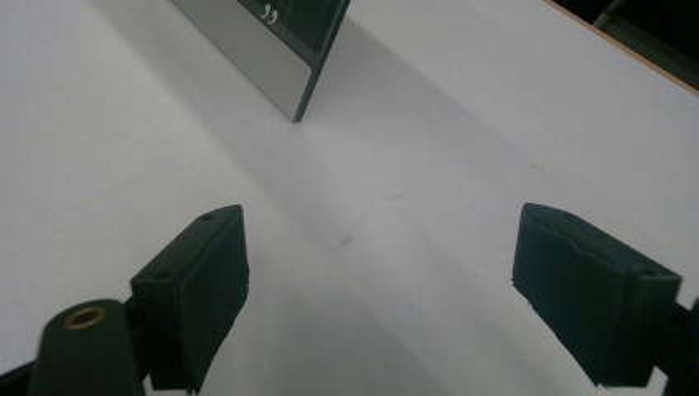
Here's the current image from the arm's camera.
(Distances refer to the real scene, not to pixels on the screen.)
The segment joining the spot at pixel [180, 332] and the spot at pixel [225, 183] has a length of 3.4 inches.
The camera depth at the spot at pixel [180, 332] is 2.5 inches.
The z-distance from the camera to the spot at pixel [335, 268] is 5.3 inches.
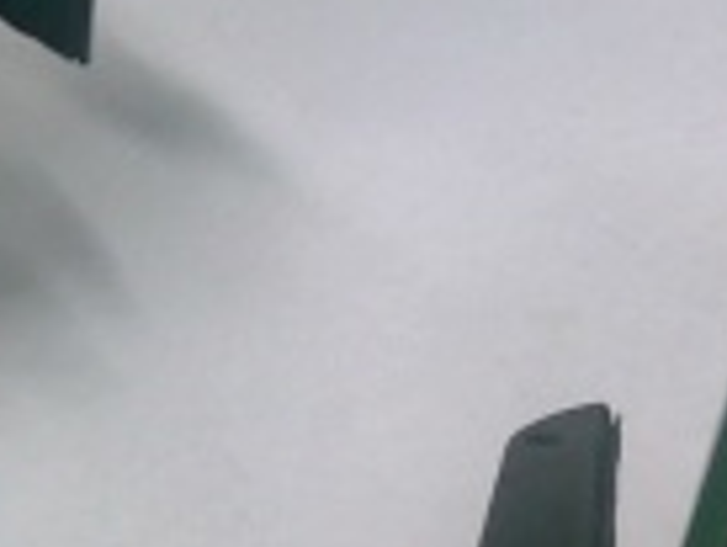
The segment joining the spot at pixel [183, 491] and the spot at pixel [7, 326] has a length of 2.4 inches.
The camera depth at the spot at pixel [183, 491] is 7.7 inches.
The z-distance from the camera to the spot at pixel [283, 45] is 11.6 inches.
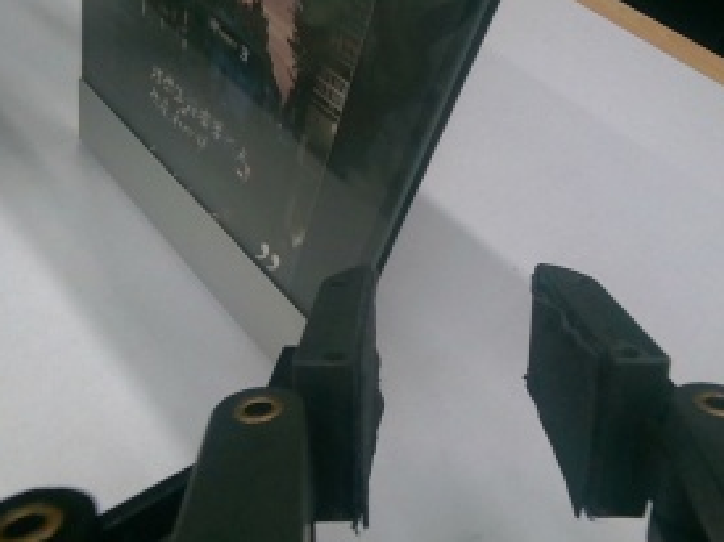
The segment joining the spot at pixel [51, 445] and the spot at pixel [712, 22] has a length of 64.6 inches.
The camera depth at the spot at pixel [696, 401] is 2.6 inches.
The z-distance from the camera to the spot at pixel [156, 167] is 8.0 inches.
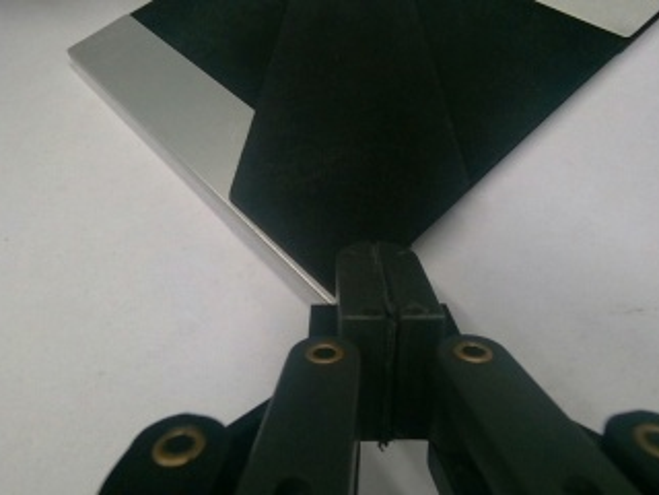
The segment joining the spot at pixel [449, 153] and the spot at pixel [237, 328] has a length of 3.1 inches.
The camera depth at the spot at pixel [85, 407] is 4.3 inches.
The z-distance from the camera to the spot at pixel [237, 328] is 4.5 inches.
